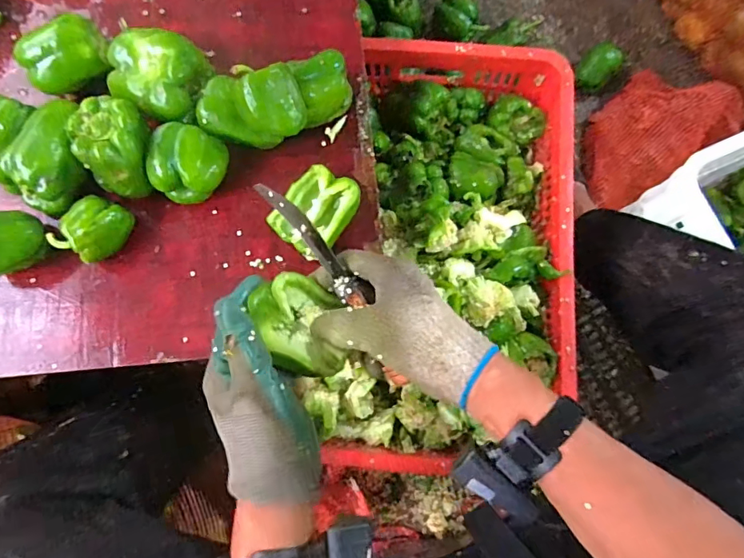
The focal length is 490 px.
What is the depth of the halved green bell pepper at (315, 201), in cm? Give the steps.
Edges: (354, 179), (299, 252)
Physical span ≈ 9.1 cm
Apparent span = √((354 - 299)² + (252 - 179)²) = 91 px
Depth = focal length · physical span / apparent span = 490 · 9.1 / 91 = 49.0 cm
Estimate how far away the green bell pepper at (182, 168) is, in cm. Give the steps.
Edges: (145, 161), (229, 161)
Physical span ≈ 8.3 cm
Apparent span = 229 - 145 = 84 px
Depth = focal length · physical span / apparent span = 490 · 8.3 / 84 = 48.4 cm
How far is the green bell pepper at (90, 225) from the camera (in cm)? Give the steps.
Edges: (64, 214), (124, 246)
Physical span ≈ 6.6 cm
Apparent span = √((124 - 64)² + (246 - 214)²) = 68 px
Depth = focal length · physical span / apparent span = 490 · 6.6 / 68 = 47.6 cm
